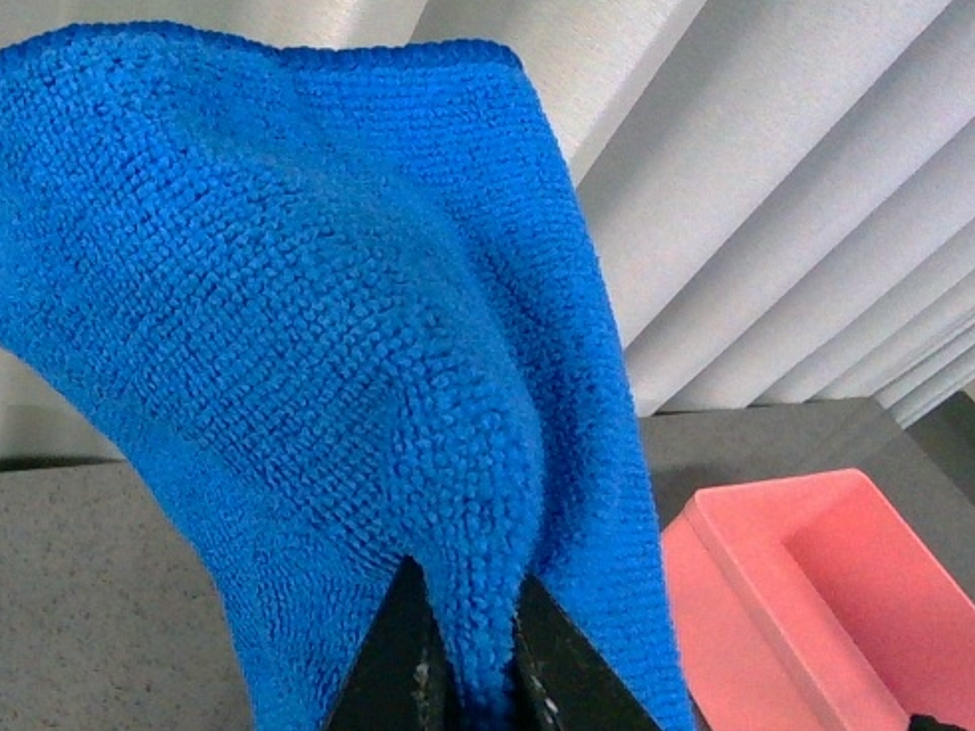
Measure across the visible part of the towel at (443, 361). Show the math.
True size ≈ 8.4 cm
Edges: (165, 511), (602, 276)
Size in the image = √((602 − 165)² + (511 − 276)²) = 496 px
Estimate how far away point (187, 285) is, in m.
0.10
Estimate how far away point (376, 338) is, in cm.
9.2
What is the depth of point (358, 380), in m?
0.09
